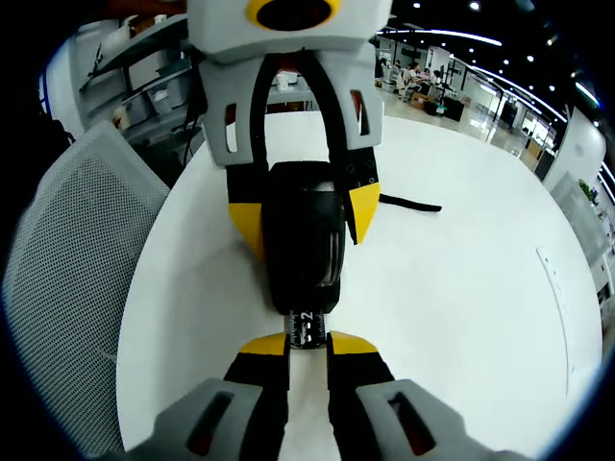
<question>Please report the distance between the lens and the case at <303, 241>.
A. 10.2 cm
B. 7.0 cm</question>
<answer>A</answer>
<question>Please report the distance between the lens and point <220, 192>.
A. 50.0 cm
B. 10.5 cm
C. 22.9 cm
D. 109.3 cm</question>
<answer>C</answer>
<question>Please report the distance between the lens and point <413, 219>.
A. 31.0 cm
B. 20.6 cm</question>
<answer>B</answer>
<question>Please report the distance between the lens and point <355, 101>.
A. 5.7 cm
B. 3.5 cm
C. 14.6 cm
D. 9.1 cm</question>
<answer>D</answer>
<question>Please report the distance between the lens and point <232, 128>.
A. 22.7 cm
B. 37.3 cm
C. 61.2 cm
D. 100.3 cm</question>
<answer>B</answer>
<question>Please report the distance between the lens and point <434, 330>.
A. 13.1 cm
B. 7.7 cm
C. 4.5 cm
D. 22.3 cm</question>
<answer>A</answer>
